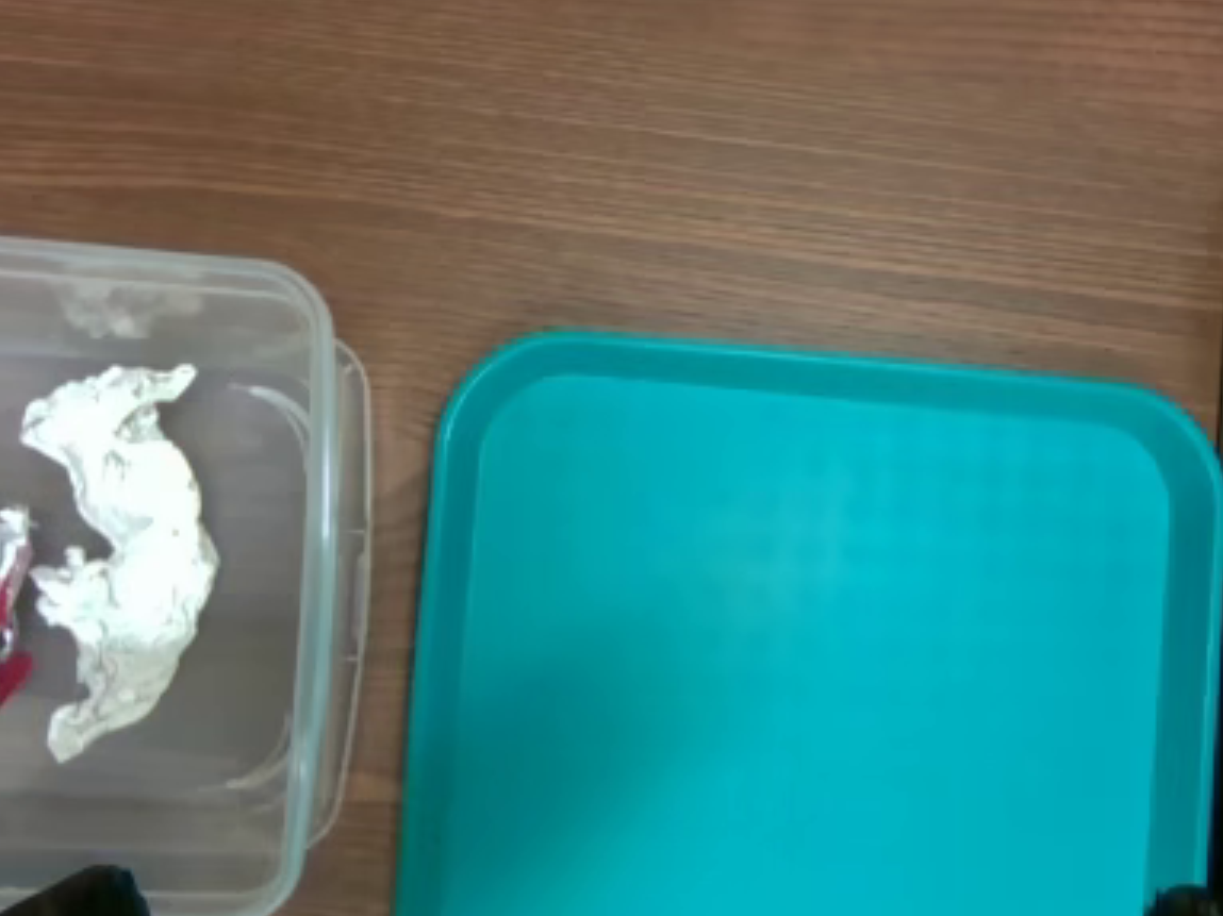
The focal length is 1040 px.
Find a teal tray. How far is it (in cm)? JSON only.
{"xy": [812, 767], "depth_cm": 39.9}
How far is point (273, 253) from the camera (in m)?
0.389
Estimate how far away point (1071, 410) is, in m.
0.405
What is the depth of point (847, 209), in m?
0.408
